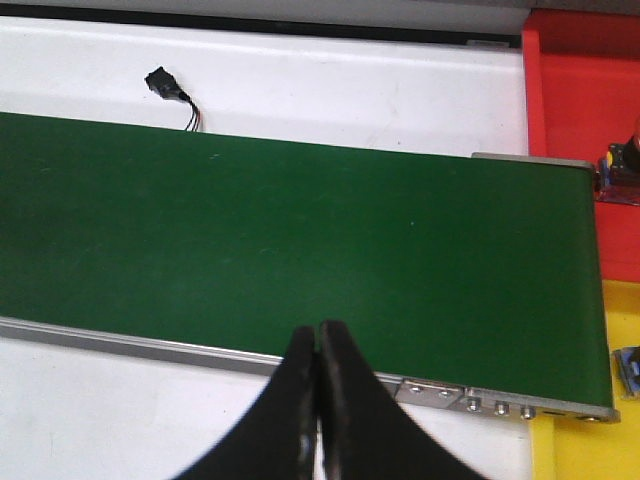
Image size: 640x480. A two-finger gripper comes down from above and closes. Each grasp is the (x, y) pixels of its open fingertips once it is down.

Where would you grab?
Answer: [[141, 110], [192, 71]]

